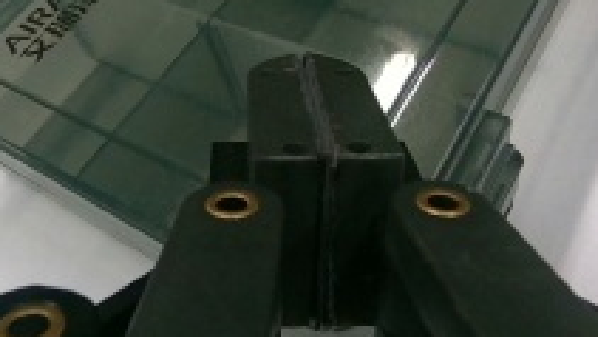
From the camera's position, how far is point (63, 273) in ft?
0.533

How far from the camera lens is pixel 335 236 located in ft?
0.289

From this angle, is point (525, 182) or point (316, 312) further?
point (525, 182)

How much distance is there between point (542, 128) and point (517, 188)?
19mm

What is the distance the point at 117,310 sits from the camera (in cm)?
7.0

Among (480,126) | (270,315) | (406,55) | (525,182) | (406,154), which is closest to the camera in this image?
(270,315)

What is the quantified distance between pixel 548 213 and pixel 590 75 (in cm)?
4.4

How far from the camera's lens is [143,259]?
0.527 ft

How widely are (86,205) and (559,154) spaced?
0.112 m

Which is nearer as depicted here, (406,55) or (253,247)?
(253,247)

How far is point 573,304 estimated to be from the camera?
6.3cm

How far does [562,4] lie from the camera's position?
0.585ft

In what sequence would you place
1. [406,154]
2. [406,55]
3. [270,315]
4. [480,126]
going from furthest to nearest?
1. [406,55]
2. [480,126]
3. [406,154]
4. [270,315]

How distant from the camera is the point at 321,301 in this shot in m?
0.093

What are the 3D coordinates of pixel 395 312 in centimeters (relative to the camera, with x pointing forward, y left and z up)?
(8.5, -1.3, -1.9)

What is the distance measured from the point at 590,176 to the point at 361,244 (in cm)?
8.6

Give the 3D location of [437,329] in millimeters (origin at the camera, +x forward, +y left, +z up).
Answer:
(68, -15, -17)

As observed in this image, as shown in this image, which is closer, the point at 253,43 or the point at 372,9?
the point at 253,43

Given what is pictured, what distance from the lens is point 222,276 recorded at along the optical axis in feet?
0.217

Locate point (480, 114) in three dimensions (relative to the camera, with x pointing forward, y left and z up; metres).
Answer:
(0.117, -0.034, 0.010)

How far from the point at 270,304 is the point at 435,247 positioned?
2.1 centimetres

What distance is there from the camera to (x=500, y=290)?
65 millimetres

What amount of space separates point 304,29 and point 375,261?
0.359 ft
